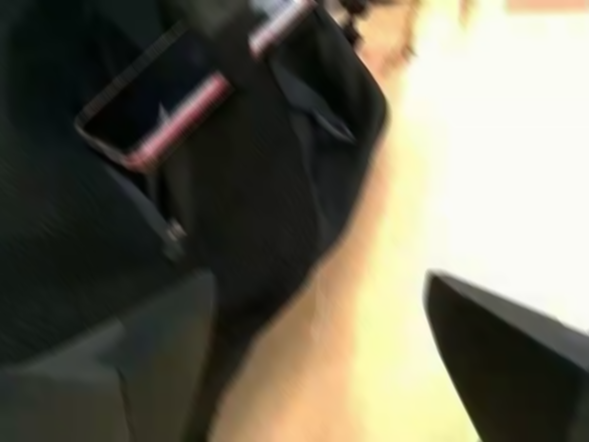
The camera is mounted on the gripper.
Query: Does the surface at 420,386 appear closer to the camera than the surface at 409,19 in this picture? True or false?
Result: true
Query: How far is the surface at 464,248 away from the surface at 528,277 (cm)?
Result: 3.1 cm
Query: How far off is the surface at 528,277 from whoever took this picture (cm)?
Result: 19.4 cm
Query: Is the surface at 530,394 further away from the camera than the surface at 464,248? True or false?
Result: false
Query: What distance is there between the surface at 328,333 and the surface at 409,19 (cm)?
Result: 24.0 cm
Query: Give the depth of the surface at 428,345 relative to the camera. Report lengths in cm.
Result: 19.0 cm
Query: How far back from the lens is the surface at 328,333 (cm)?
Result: 20.5 cm
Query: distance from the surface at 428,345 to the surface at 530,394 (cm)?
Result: 12.7 cm
